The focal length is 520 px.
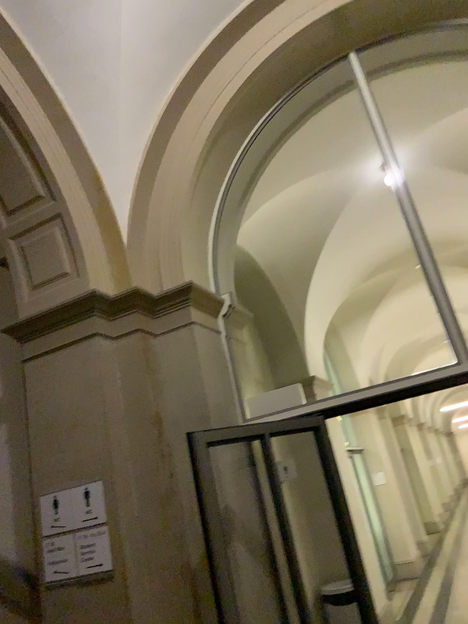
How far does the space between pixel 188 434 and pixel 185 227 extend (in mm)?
1295

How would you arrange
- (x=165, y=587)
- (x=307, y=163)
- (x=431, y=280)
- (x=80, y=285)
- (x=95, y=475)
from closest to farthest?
1. (x=165, y=587)
2. (x=95, y=475)
3. (x=431, y=280)
4. (x=80, y=285)
5. (x=307, y=163)

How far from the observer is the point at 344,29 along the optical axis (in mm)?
3316

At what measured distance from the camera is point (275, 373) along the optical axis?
3.63 metres

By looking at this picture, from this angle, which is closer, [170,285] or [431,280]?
[431,280]

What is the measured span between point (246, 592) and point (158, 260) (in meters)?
1.87

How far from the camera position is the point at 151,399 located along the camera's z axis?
9.57 ft

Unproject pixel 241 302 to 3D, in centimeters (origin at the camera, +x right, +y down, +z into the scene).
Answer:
(6, -2, 390)

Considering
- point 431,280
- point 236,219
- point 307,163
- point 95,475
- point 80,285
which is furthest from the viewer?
point 307,163

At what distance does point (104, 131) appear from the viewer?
3.14 metres

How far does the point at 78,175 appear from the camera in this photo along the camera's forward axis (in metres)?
3.17

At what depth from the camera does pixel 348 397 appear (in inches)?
115

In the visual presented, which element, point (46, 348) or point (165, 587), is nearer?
point (165, 587)

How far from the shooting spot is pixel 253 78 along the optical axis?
3334 mm

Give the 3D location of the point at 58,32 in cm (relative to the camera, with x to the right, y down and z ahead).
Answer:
(-98, -154, 292)

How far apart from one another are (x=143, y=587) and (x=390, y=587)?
1201 mm

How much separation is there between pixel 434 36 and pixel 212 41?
4.80 feet

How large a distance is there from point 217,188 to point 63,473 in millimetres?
2051

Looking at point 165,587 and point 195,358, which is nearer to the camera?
point 165,587

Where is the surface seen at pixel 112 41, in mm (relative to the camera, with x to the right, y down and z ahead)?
(-685, -1499, 2949)

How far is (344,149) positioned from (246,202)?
1.52 meters

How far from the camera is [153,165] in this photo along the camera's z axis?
3.31m

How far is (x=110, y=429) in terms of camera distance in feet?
9.02
